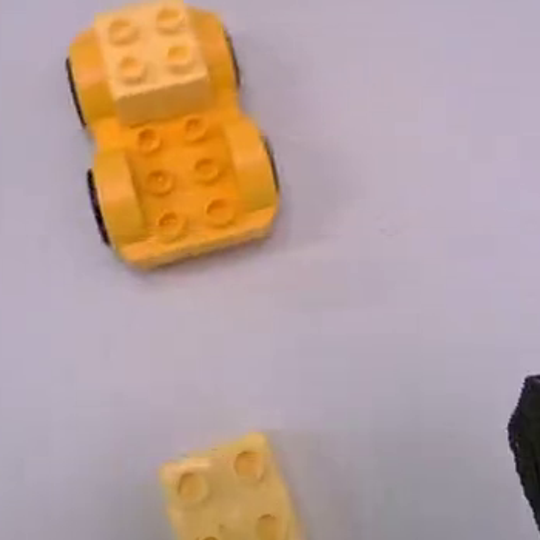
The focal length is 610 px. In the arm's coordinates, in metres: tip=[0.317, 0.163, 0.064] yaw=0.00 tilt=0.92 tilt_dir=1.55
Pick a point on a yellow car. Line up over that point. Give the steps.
Yellow car: pixel (181, 178)
Where the gripper would land: (226, 452)
Error right in the picture ≈ -0.015 m
Error up in the picture ≈ 0.084 m
Picture right, in the arm's axes = (cos(yaw), sin(yaw)) = (cos(0.00), sin(0.00)) = (1.000, 0.000)
Picture up, in the arm's axes = (-sin(yaw), cos(yaw)) = (0.000, 1.000)
Move = error right × picture right + error up × picture up = -0.015 × (1.000, 0.000) + 0.084 × (0.000, 1.000) = (-0.015, 0.084) m
New position = tip + move = (0.317, 0.163) + (-0.015, 0.084) = (0.302, 0.247) m
Length of the move = √((-0.015)² + 0.084²) = 0.085 m
Lined up already (within 0.02 m)? 0.085 ≥ 0.02, so no
